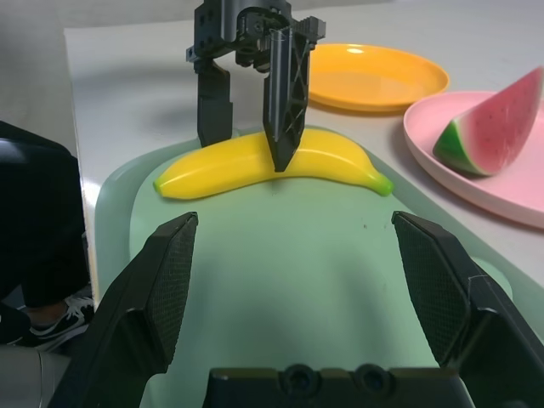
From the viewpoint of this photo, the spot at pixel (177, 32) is 612 mm away.
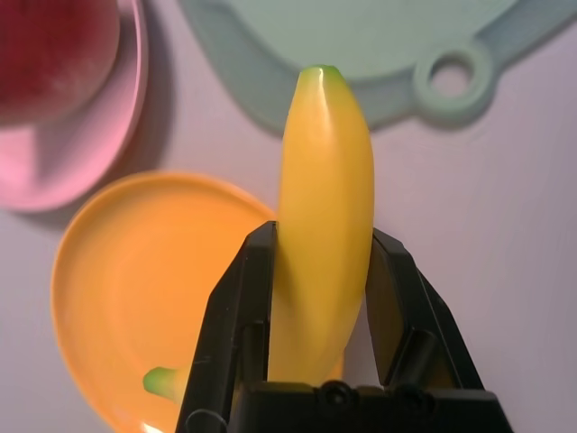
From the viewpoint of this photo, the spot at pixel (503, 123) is 159 mm away.
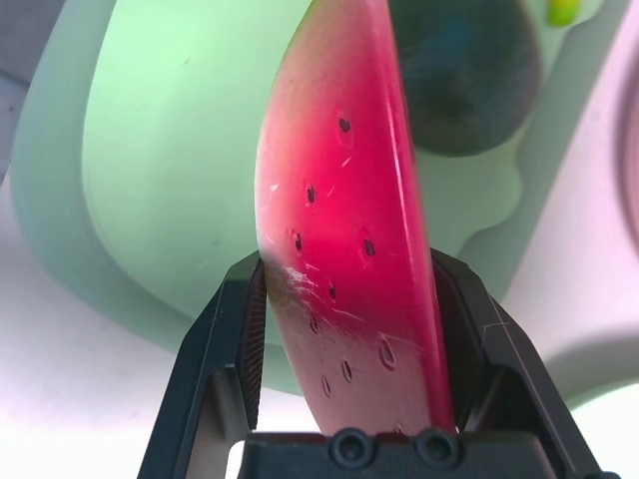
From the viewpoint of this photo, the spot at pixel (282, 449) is 65 mm away.
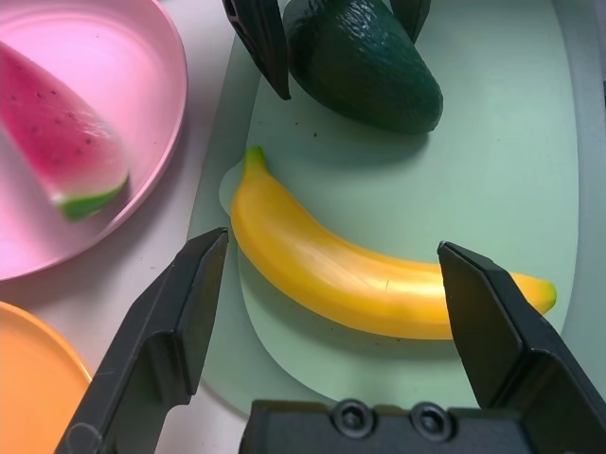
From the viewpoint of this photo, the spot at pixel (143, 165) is 212 mm away.
